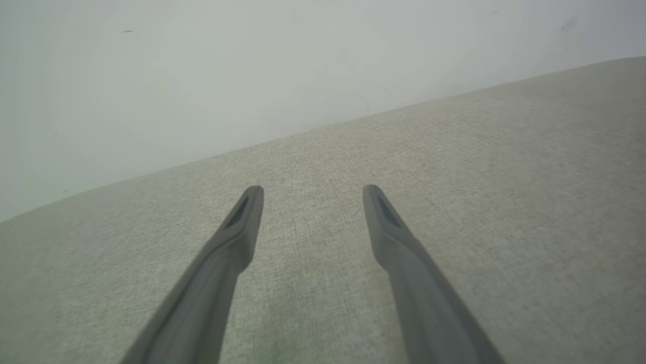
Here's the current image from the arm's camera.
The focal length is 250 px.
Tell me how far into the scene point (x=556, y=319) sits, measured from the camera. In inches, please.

~3.9 in.

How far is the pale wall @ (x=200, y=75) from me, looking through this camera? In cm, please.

~42.6 cm.

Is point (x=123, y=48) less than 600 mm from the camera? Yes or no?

Yes.

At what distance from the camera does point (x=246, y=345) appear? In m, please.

~0.116 m.

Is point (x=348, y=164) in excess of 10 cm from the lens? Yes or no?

Yes.

